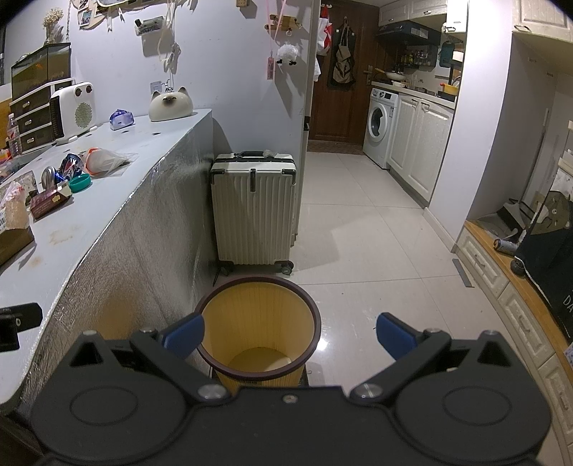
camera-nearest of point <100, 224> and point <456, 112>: point <100, 224>
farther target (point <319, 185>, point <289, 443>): point <319, 185>
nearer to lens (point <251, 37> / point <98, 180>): point <98, 180>
